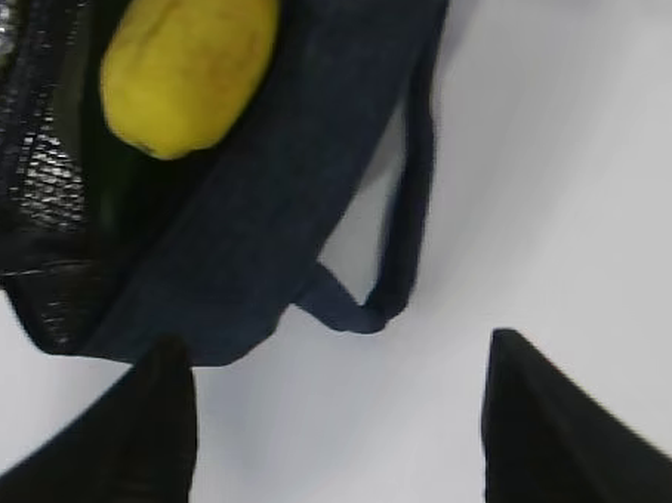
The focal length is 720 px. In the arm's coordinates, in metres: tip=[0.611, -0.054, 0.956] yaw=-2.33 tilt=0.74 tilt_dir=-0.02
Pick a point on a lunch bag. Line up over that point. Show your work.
Lunch bag: at (286, 173)
Going straight down, the gripper lands at: (568, 334)
Offset right in the picture ≈ -0.067 m
Offset up in the picture ≈ 0.053 m
Picture right, in the arm's axes = (cos(yaw), sin(yaw)) = (cos(-2.33), sin(-2.33)) = (-0.688, -0.725)
Picture up, in the arm's axes = (-sin(yaw), cos(yaw)) = (0.725, -0.688)
Move = offset right * picture right + offset up * picture up = -0.067 * (-0.688, -0.725) + 0.053 * (0.725, -0.688) = (0.085, 0.012) m
Target = tip + move = (0.611, -0.054) + (0.085, 0.012) = (0.696, -0.042) m
Distance to move = sqrt(0.085^2 + 0.012^2) = 0.086 m
Lined up before moving (within 0.02 m)? 0.086 >= 0.02, so no
